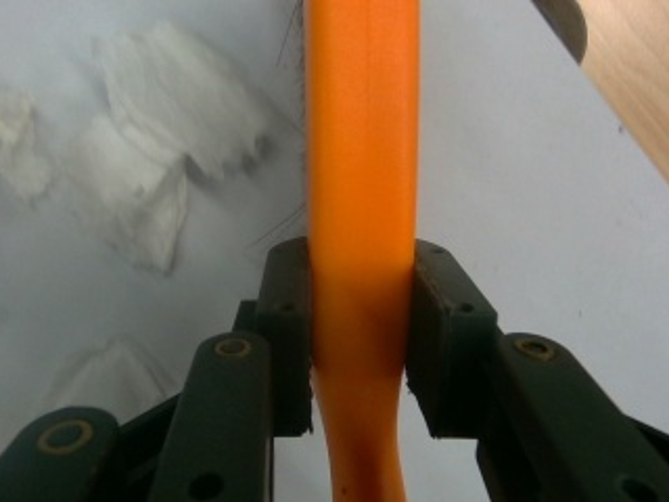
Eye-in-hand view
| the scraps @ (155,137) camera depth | 13.6 cm. |
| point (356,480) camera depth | 10.1 cm. |
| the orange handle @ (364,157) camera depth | 8.7 cm. |
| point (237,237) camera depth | 15.6 cm. |
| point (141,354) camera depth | 14.7 cm. |
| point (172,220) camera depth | 14.5 cm. |
